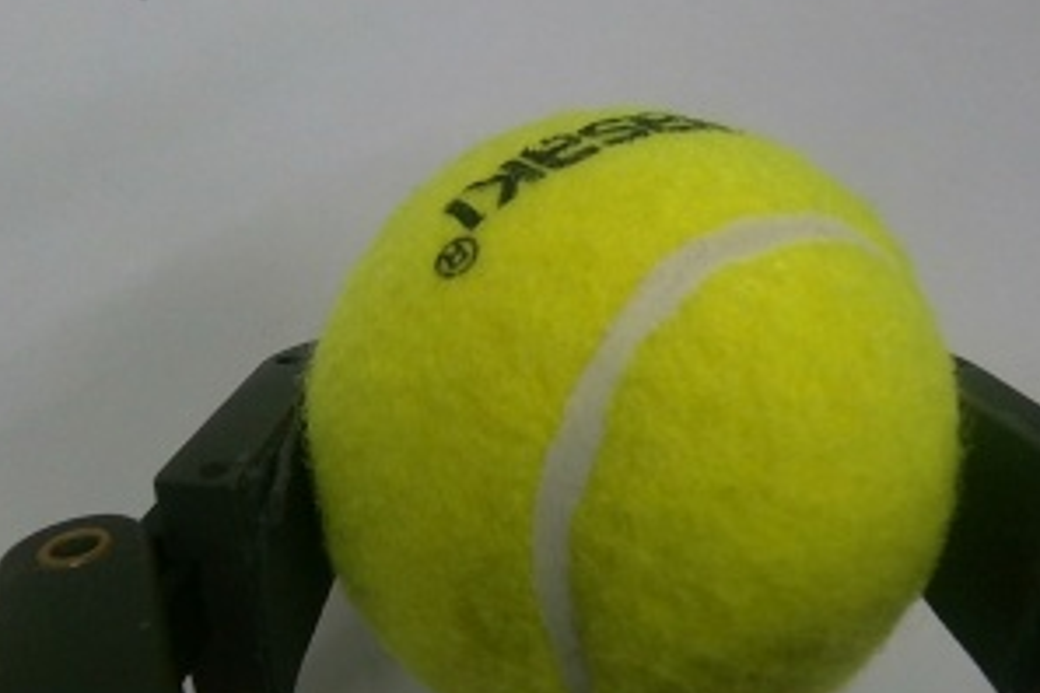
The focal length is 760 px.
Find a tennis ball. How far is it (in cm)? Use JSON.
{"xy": [635, 390], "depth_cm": 5.9}
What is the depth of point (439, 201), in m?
0.07
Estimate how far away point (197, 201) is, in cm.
15.0
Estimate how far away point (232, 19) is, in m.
0.17
